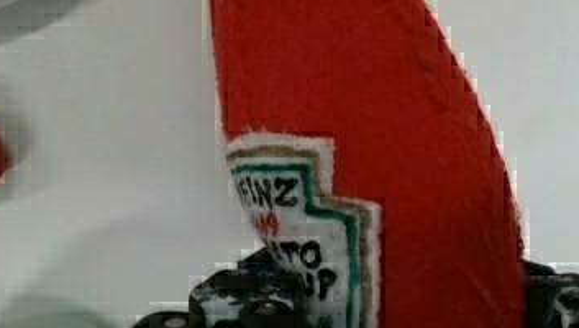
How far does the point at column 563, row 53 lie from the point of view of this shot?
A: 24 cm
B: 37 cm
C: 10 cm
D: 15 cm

A

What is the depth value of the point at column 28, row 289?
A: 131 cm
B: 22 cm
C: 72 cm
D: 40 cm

B

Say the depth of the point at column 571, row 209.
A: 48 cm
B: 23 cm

B

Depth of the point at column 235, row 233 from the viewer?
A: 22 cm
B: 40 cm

A

